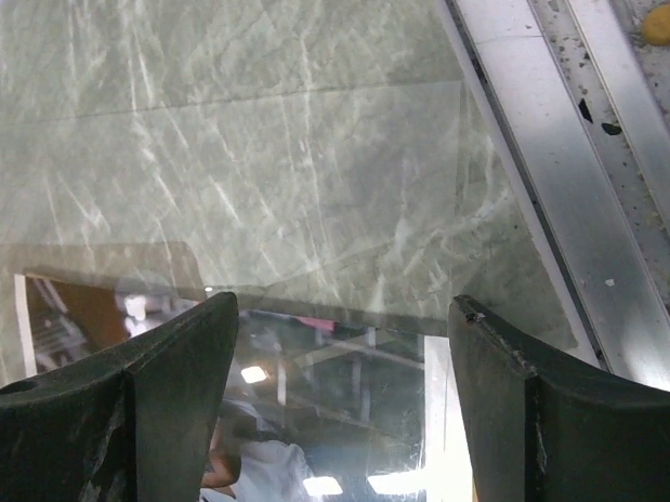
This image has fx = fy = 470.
(1) What's the depth to the spot at pixel 197,181? Round it. Spell it out.
Solution: twenty-one centimetres
(2) ok so the spot at pixel 572,256 and the spot at pixel 97,104, which one is further away from the camera in this shot
Solution: the spot at pixel 97,104
(3) How far does the spot at pixel 114,467 lie from the point of view of this shot? Round it. Spell it out.
Solution: eight centimetres
(4) Estimate the camera's range to the spot at pixel 523,12. Round it. Spell it out.
Solution: thirteen centimetres
(5) Say the depth of the spot at pixel 289,68. Round it. Spell it out.
Solution: seventeen centimetres
(6) distance camera the spot at pixel 260,135
Round it. Spell it out.
Solution: eighteen centimetres
(7) what's the real distance the spot at pixel 523,12 to the spot at pixel 97,104
Round it. Spell it out.
Solution: twenty centimetres
